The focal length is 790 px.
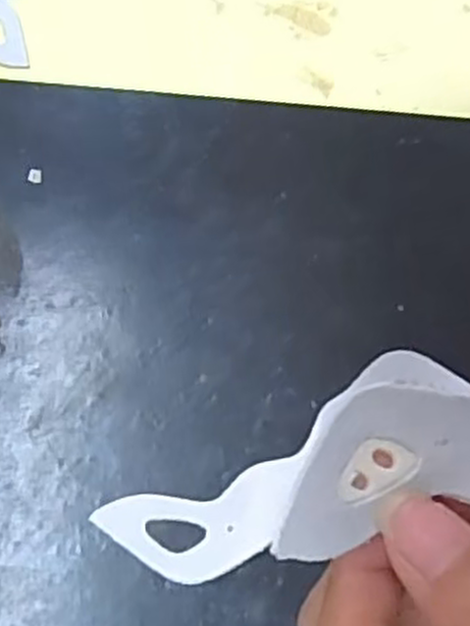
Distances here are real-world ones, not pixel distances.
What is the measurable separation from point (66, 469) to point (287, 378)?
0.265 ft

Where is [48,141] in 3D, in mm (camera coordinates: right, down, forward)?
(-72, -67, 304)

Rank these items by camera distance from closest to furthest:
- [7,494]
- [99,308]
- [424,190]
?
[7,494] < [99,308] < [424,190]

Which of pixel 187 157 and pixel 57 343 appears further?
pixel 187 157

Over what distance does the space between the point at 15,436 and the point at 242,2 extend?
0.227 metres

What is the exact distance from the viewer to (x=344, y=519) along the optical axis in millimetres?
155

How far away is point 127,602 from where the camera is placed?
0.805 ft

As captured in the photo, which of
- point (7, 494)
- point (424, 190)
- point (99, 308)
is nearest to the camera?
point (7, 494)

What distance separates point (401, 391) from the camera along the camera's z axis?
0.165m

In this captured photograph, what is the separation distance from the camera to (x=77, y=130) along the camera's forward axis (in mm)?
306

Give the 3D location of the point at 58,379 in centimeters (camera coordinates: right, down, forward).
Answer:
(-6.1, 2.3, 27.0)

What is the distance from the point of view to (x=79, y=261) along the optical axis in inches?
11.27

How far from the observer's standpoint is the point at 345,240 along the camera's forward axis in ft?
0.977

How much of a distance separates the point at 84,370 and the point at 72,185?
0.074 metres

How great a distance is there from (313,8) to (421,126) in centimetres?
9.2

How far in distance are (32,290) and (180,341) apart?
0.184 ft

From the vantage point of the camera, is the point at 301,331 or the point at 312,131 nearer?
the point at 301,331

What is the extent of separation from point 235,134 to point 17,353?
119 mm

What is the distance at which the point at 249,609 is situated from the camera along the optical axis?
24.7cm

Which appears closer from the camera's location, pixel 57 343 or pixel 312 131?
pixel 57 343

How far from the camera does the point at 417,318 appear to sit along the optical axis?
287mm

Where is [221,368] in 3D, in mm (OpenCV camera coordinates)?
(-5, 19, 276)

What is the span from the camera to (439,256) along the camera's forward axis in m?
0.299
